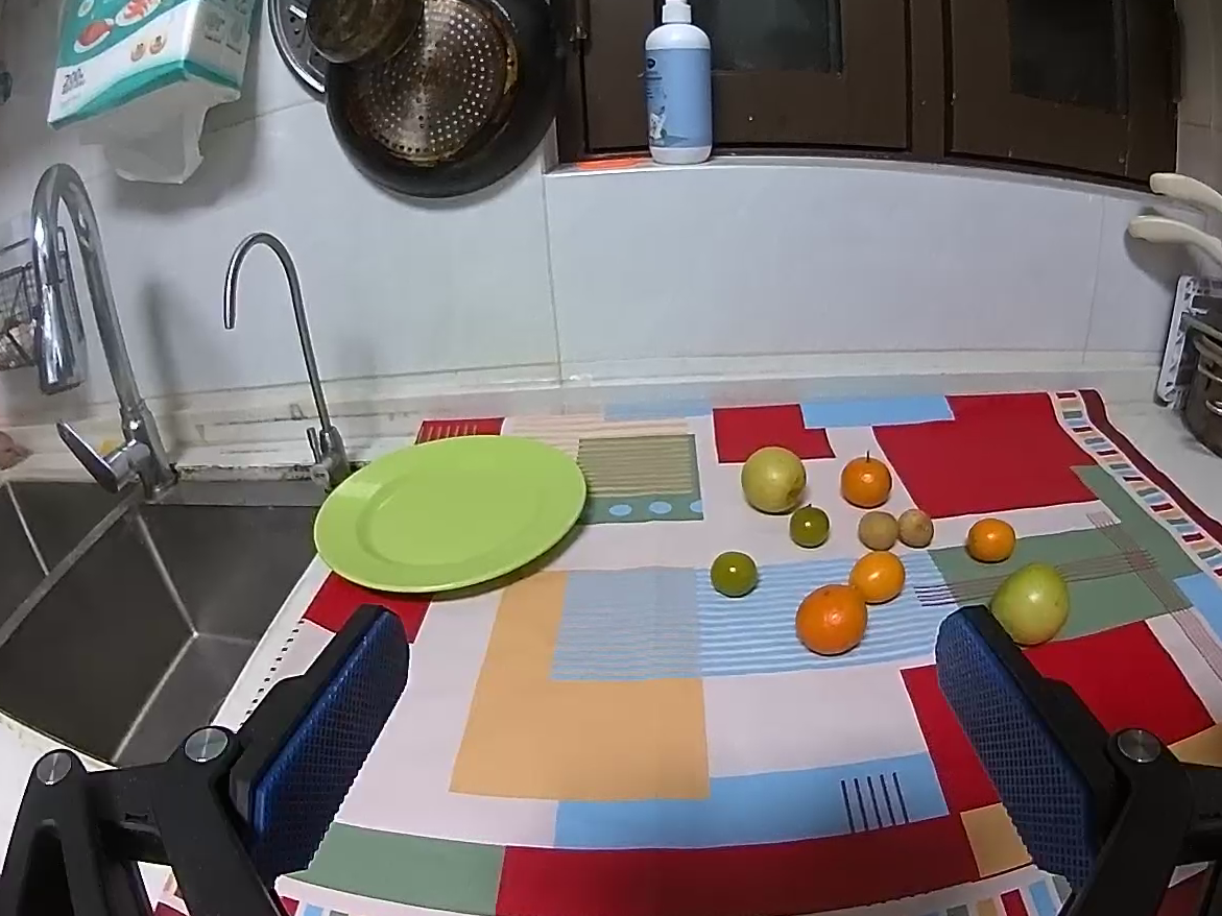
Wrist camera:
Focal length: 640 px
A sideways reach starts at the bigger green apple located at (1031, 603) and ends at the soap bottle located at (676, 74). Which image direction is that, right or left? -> left
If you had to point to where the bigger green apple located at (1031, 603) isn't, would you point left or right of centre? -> left
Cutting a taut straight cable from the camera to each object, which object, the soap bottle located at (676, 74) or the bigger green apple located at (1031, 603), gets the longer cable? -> the soap bottle
